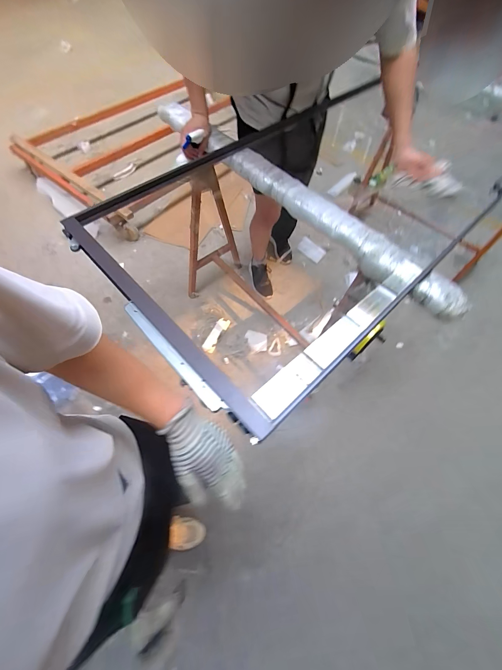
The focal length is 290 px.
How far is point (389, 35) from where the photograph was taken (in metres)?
0.767

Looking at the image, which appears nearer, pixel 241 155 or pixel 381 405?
pixel 241 155

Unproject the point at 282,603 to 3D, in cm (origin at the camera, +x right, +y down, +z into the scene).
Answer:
(11.7, 99.6, 107.5)

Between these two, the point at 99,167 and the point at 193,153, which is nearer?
the point at 193,153

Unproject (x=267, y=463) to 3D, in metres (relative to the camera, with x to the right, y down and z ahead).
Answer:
(0.074, 0.566, 1.280)

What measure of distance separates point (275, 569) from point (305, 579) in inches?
5.07

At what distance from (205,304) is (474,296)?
1771mm

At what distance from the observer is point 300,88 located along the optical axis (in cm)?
95.8

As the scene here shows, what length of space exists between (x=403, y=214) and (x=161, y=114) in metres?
1.644

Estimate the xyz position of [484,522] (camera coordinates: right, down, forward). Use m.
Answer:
(0.937, 0.754, 1.166)

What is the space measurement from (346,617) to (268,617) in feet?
0.906

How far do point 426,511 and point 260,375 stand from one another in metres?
0.894

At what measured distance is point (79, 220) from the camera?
2.386ft

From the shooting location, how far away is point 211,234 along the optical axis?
201.4 centimetres

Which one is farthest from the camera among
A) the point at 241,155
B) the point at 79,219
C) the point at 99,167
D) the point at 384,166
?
the point at 99,167

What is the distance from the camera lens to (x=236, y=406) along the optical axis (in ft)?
1.638

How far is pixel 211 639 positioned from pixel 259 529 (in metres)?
0.375

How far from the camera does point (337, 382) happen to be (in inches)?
58.50

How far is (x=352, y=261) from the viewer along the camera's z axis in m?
1.838

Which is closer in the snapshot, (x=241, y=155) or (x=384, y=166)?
(x=241, y=155)

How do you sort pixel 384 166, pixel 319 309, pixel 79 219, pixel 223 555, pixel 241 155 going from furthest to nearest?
pixel 384 166 > pixel 319 309 > pixel 223 555 > pixel 241 155 > pixel 79 219

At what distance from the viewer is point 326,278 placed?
1910 millimetres

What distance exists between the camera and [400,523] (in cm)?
116.5
